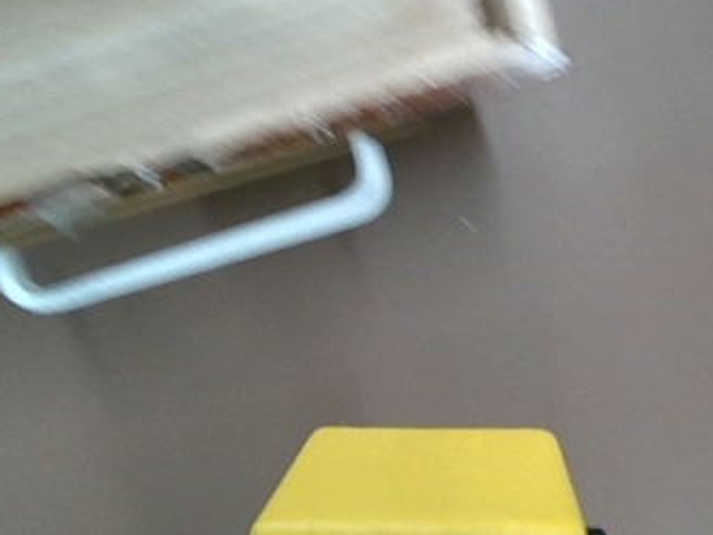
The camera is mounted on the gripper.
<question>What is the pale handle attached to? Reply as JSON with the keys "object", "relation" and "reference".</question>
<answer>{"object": "pale handle", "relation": "on the front of", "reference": "wooden drawer"}</answer>
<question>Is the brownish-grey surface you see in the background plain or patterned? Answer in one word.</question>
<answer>Plain</answer>
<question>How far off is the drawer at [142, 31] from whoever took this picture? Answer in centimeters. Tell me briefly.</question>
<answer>It's roughly 38.1 centimeters from the lens.</answer>
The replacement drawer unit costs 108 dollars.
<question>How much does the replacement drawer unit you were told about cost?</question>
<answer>108 dollars</answer>
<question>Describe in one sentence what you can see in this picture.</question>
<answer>A blurry, light wooden drawer with a pale bar handle juts in at the upper left over a plain brownish-grey surface, and a bright yellow flat-topped piece shows at the bottom edge.</answer>
